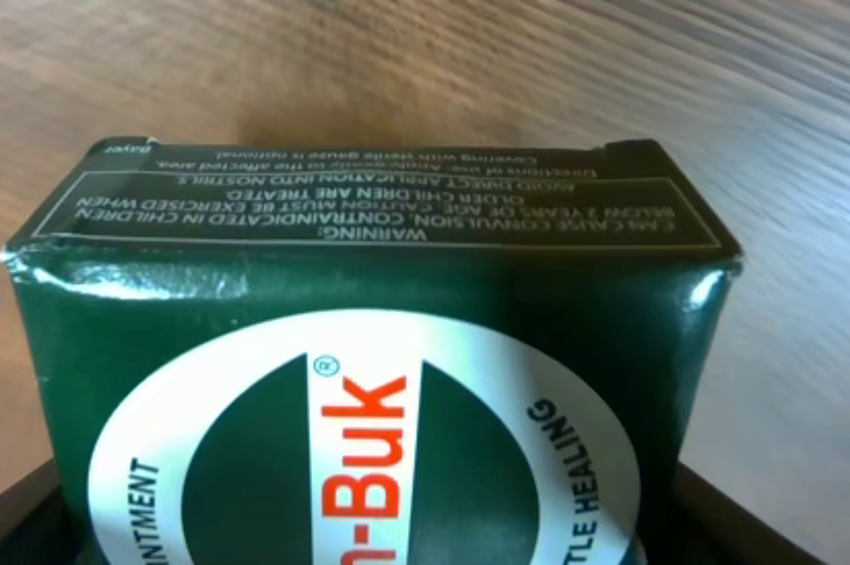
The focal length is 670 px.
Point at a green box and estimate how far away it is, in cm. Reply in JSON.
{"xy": [372, 339], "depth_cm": 5.8}
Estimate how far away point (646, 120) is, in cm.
10.6
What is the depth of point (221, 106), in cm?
10.6
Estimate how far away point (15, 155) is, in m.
0.11
